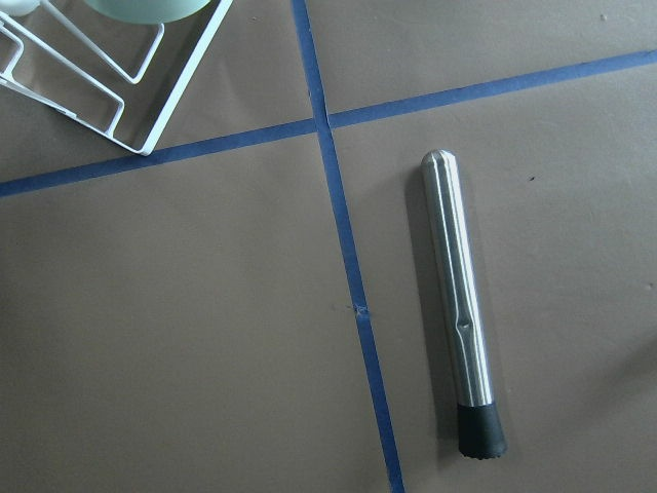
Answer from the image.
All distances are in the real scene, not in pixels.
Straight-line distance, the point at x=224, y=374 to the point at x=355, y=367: 9.3 cm.
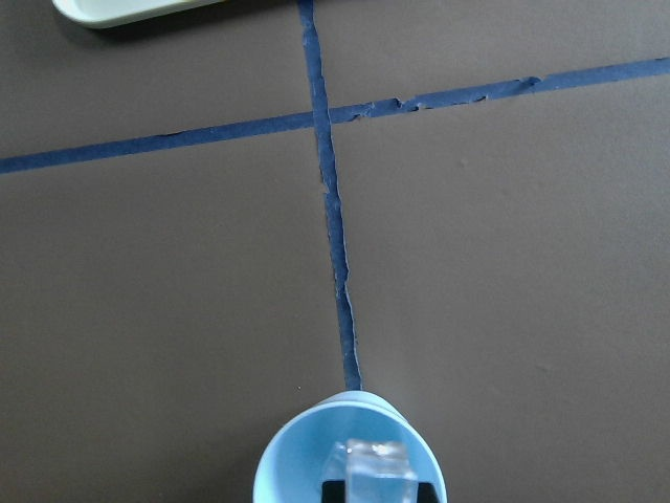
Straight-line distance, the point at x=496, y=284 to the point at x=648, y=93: 14.4 cm.
